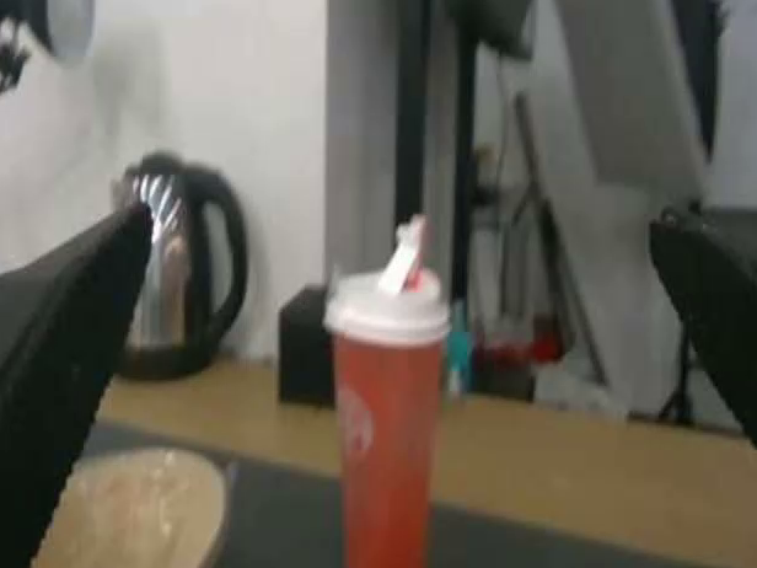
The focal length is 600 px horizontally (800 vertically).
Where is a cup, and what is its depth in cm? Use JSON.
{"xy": [388, 444], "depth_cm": 40.3}
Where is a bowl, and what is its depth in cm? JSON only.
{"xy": [128, 544], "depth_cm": 45.9}
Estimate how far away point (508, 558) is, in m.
0.513
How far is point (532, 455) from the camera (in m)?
0.682
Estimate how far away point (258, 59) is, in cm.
88.8
